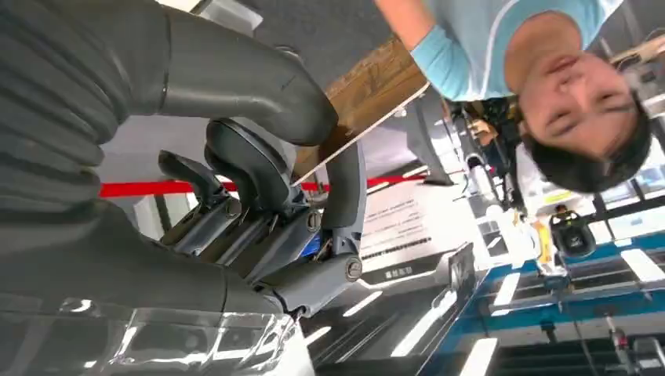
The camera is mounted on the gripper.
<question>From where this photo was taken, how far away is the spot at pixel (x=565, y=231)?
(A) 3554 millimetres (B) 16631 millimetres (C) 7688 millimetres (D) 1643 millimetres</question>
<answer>(D) 1643 millimetres</answer>
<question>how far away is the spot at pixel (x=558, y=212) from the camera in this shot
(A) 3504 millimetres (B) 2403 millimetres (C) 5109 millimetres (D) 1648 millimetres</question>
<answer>(D) 1648 millimetres</answer>
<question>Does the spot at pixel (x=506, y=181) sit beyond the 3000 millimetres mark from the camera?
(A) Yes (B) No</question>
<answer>(B) No</answer>
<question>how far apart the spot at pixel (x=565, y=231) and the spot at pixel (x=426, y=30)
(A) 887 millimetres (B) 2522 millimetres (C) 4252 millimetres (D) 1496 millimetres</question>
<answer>(D) 1496 millimetres</answer>
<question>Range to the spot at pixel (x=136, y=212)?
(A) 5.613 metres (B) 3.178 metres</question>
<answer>(B) 3.178 metres</answer>
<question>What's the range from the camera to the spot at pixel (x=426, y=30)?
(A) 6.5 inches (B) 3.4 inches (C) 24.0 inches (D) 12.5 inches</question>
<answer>(C) 24.0 inches</answer>
